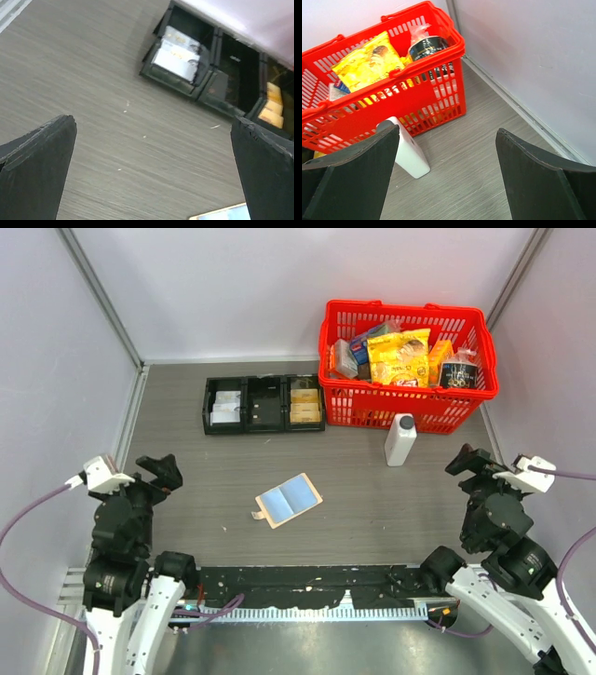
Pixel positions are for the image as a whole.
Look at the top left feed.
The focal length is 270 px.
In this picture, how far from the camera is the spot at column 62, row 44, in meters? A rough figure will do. 0.48
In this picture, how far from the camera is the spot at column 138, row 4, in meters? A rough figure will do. 0.61
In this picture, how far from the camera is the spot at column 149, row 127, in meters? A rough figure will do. 0.48
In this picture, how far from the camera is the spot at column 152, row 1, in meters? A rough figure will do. 0.63
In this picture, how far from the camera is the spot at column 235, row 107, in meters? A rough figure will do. 0.52
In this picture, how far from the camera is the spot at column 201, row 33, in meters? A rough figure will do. 0.58
